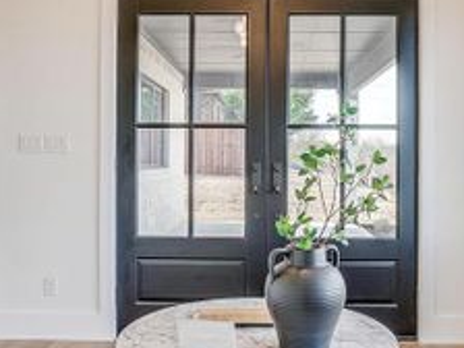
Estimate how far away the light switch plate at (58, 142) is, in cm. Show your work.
Opposite edges: (42, 143), (70, 143)
Real size ≈ 17.3 cm
Size in pixels = 70 − 42 = 28 px
Focal length ≈ 540 px
Distance = focal length × real size ÷ size in pixels = 540 × 17.3 ÷ 28 = 333.6 cm
